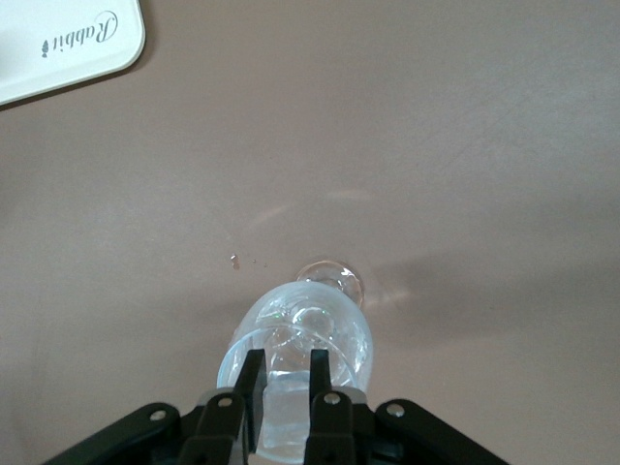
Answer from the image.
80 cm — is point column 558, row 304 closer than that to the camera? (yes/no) Yes.
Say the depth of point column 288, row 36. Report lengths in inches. 13.7 in.
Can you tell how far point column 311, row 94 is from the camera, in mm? 349 mm.
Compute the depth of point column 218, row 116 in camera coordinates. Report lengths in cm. 36.3 cm.
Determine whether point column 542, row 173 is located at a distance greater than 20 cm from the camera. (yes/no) Yes.
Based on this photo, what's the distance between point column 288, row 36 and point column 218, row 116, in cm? 10.0 cm.
